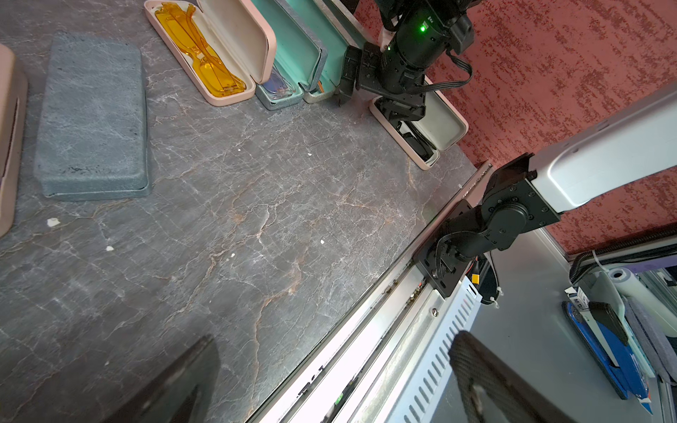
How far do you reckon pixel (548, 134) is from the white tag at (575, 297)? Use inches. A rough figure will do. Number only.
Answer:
12
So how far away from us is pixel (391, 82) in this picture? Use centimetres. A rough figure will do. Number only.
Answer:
32
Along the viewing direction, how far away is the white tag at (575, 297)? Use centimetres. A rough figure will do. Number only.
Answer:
46
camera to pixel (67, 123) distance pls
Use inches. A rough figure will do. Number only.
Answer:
8
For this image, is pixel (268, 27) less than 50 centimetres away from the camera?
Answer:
yep
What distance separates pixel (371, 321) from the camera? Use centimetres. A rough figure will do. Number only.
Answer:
28
